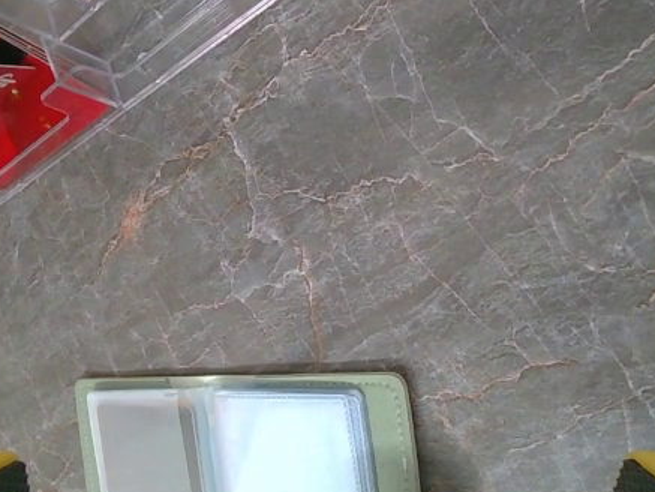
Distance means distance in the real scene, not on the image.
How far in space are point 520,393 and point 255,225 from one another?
0.105 m

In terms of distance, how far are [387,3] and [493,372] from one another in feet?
0.385

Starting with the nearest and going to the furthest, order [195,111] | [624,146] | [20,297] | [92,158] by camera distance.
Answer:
[624,146], [195,111], [92,158], [20,297]

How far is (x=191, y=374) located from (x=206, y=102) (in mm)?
105

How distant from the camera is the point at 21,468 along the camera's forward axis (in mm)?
90

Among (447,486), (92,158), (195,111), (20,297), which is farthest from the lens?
(20,297)

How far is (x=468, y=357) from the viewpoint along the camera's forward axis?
176 mm

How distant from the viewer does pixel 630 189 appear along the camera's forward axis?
0.154m

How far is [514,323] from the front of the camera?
169 mm

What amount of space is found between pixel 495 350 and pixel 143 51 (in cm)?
17.5

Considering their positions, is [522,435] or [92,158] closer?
[522,435]

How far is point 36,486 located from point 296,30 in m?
0.248

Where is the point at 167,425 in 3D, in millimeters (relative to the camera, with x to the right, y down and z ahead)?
(-62, 69, 223)

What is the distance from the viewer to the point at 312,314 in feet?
0.663

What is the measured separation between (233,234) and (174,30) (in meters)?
0.083

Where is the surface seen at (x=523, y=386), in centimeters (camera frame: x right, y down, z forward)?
(5.7, 4.0, 16.9)

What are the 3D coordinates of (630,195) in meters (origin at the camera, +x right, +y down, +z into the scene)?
(0.079, -0.013, 0.154)

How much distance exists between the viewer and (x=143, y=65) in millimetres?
234

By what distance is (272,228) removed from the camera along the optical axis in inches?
8.20

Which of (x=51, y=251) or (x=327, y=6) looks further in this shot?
(x=51, y=251)

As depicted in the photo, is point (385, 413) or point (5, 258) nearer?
point (385, 413)

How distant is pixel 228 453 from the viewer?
212 mm

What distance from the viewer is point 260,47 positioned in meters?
0.207
